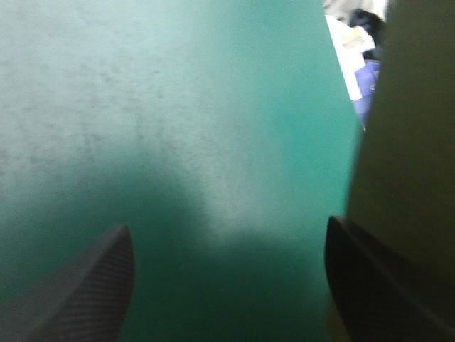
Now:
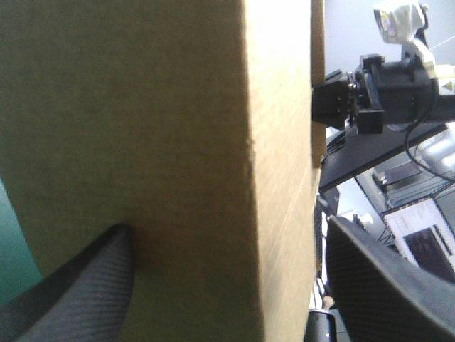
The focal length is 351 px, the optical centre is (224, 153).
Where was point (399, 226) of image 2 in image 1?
out of view
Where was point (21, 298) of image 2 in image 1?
on the gripper
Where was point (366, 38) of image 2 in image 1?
out of view
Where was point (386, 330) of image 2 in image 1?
on the gripper
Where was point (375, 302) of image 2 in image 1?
on the gripper
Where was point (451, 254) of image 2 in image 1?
out of view
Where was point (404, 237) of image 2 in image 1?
out of view
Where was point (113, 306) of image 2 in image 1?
on the gripper
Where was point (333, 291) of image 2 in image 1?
on the gripper
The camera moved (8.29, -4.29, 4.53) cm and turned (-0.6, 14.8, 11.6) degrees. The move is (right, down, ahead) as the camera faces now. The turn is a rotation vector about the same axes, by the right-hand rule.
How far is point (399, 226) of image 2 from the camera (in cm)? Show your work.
Match in image 1: out of view, so can't triangulate
Estimated depth: about 123.5 cm
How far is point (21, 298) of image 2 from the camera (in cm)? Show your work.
Match in image 1: it moves with the camera, so can't triangulate
Estimated depth: about 7.6 cm
